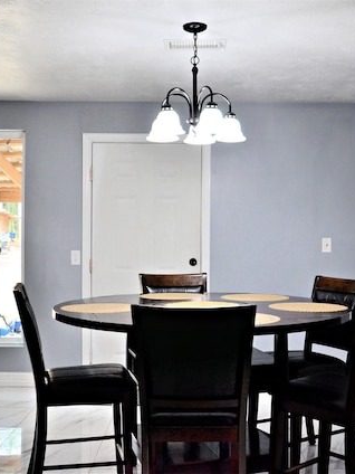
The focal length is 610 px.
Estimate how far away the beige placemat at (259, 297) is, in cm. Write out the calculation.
Edges: (220, 297), (289, 297)
Actual span ≈ 36.2 cm
Span in the image = 289 - 220 = 69 px
Depth = focal length × actual span / span in the image = 610 × 36.2 / 69 = 320.0 cm
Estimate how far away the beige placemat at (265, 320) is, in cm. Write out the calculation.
Edges: (254, 319), (280, 319)
Actual span ≈ 10.3 cm
Span in the image = 280 - 254 = 26 px
Depth = focal length × actual span / span in the image = 610 × 10.3 / 26 = 241.7 cm
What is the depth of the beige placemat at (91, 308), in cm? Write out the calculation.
Edges: (60, 308), (130, 308)
Actual span ≈ 31.6 cm
Span in the image = 130 - 60 = 70 px
Depth = focal length × actual span / span in the image = 610 × 31.6 / 70 = 275.4 cm
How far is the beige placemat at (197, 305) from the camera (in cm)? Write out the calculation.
Edges: (164, 304), (240, 304)
Actual span ≈ 35.4 cm
Span in the image = 240 - 164 = 76 px
Depth = focal length × actual span / span in the image = 610 × 35.4 / 76 = 284.1 cm
